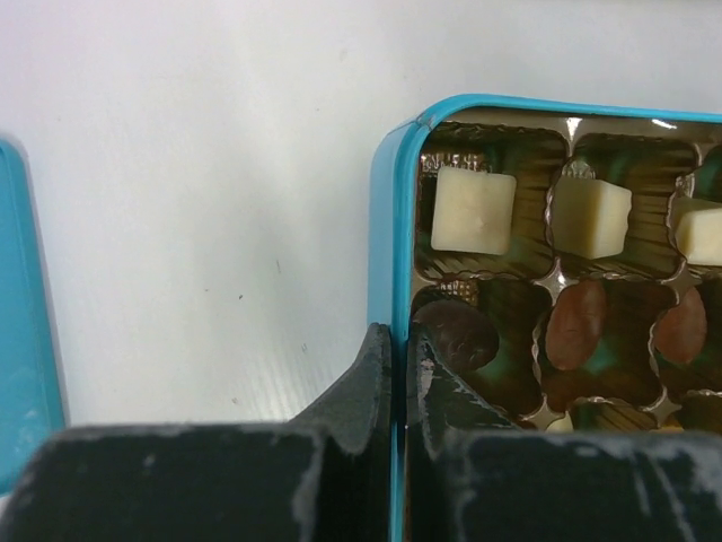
Looking at this photo, what's the depth of pixel (89, 235)? I need it in cm. Just the number. 26.8
Is the gap between the camera and pixel (147, 192) smaller than 10 centimetres? No.
depth from camera for pixel (35, 395)
I need it in cm. Just the number. 25.7
